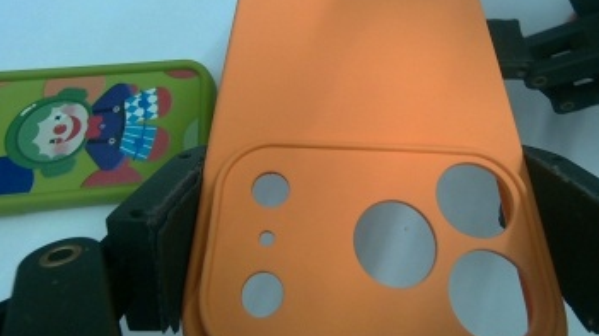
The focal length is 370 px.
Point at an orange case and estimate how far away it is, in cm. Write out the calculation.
Location: (362, 103)
Edges: (211, 141), (518, 140)
Span in pixels = sqrt((518 - 211)**2 + (141 - 140)**2) = 307 px
True span ~ 6.8 cm
Distance = focal length * true span / span in pixels = 370 * 6.8 / 307 = 8.2 cm
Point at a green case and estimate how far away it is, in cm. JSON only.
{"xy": [79, 128], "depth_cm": 18.2}
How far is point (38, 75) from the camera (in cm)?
19.3
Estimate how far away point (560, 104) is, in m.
0.152
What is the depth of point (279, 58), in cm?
9.0
